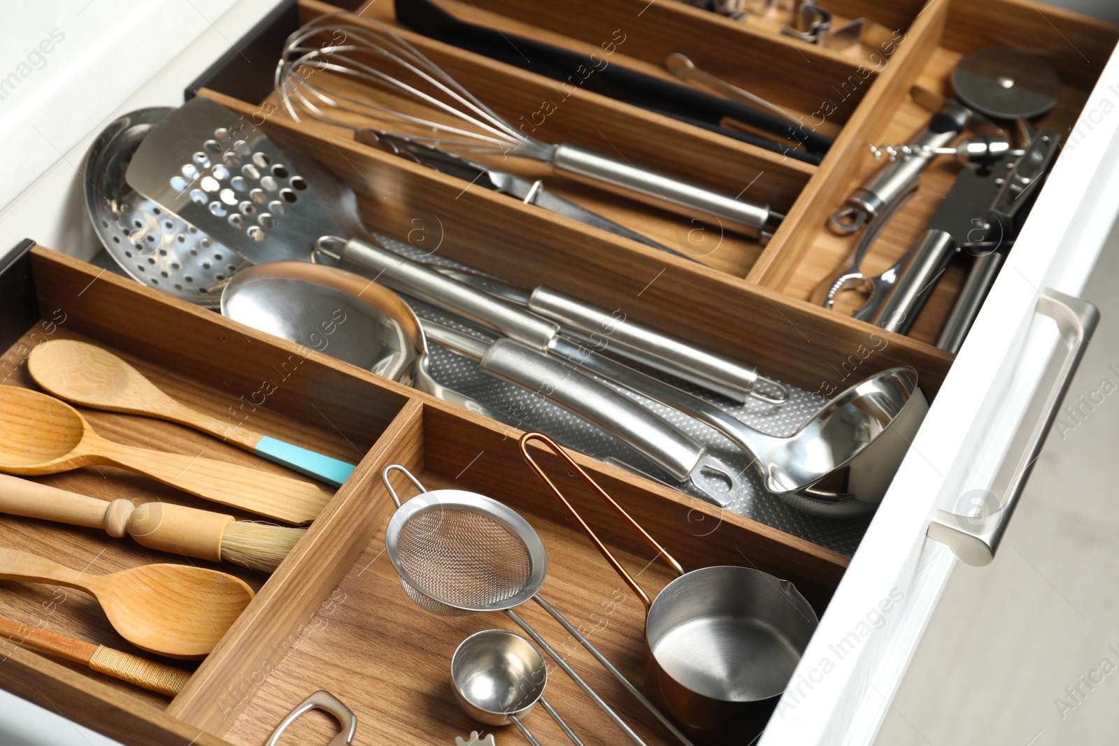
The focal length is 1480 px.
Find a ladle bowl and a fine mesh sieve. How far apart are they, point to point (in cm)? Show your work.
Ladle bowl: at (846, 447), depth ~ 69.4 cm
Fine mesh sieve: at (464, 561), depth ~ 65.9 cm
Gap in the image plane ~ 18.4 cm
Depth gap = 69.4 - 65.9 = 3.5 cm
Straight-line distance = sqrt(gap in the image plane**2 + depth gap**2) = sqrt(18.4**2 + 3.5**2) = 18.7 cm
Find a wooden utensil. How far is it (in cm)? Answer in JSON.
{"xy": [145, 399], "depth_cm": 70.4}
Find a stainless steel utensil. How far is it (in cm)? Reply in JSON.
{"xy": [786, 465], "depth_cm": 70.1}
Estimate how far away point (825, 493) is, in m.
0.685
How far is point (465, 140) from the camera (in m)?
0.849
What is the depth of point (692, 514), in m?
0.645
